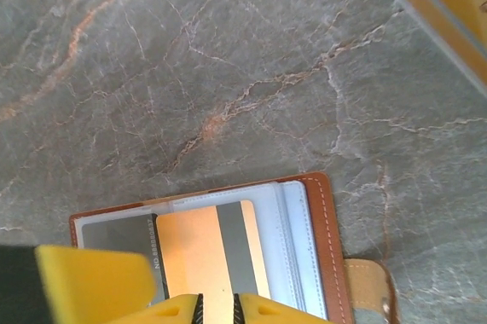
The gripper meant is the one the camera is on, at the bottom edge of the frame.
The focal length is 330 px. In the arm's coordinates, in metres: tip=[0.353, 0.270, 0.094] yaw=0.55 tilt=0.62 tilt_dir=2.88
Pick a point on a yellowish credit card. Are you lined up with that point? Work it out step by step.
Yellowish credit card: at (211, 245)
Where the gripper would land if lowered vertically: (279, 260)
Gap right in the image ≈ -0.034 m
Gap up in the image ≈ 0.004 m
Image right, in the arm's axes = (cos(yaw), sin(yaw)) = (cos(0.55), sin(0.55)) = (0.853, 0.523)
Image up, in the arm's axes = (-sin(yaw), cos(yaw)) = (-0.523, 0.853)
Move = gap right × image right + gap up × image up = -0.034 × (0.853, 0.523) + 0.004 × (-0.523, 0.853) = (-0.031, -0.014) m
Goal = tip + move = (0.353, 0.270) + (-0.031, -0.014) = (0.322, 0.256) m
Distance to move = √((-0.031)² + (-0.014)²) = 0.034 m
Lined up (within 0.02 m)? 0.034 ≥ 0.02, so no
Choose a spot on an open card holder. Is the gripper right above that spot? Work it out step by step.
Open card holder: at (326, 237)
Where the gripper would land if lowered vertically: (279, 260)
Gap right in the image ≈ 0.018 m
Gap up in the image ≈ 0.011 m
Image right, in the arm's axes = (cos(yaw), sin(yaw)) = (cos(0.55), sin(0.55)) = (0.853, 0.523)
Image up, in the arm's axes = (-sin(yaw), cos(yaw)) = (-0.523, 0.853)
Move = gap right × image right + gap up × image up = 0.018 × (0.853, 0.523) + 0.011 × (-0.523, 0.853) = (0.010, 0.019) m
Goal = tip + move = (0.353, 0.270) + (0.010, 0.019) = (0.363, 0.289) m
Distance to move = √(0.010² + 0.019²) = 0.021 m
Lined up (within 0.02 m)? 0.021 ≥ 0.02, so no
